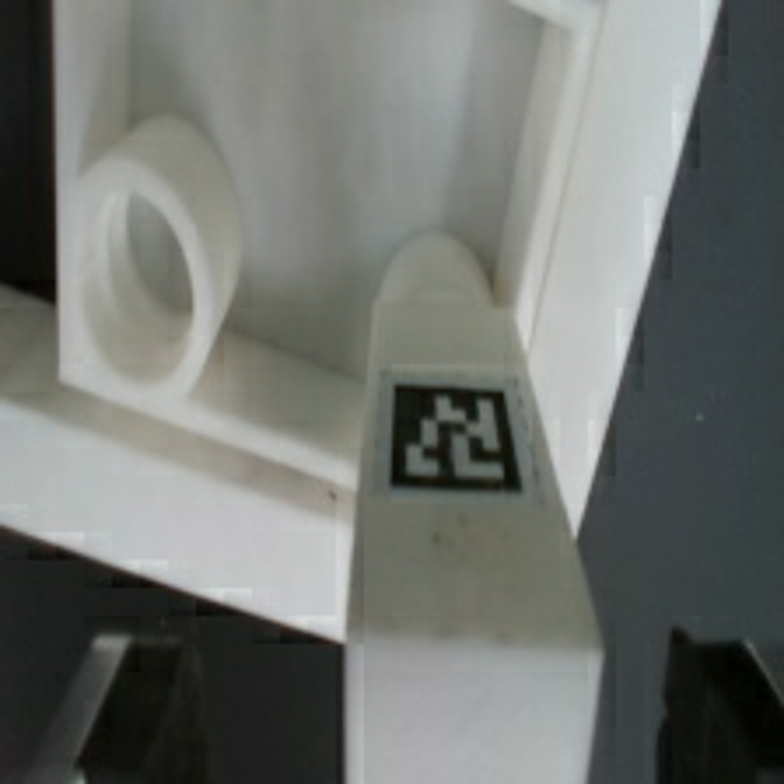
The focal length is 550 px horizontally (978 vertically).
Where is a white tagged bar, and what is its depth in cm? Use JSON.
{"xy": [449, 432], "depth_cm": 9.7}
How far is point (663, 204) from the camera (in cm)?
11.7
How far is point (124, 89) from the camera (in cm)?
13.5
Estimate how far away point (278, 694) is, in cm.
18.7
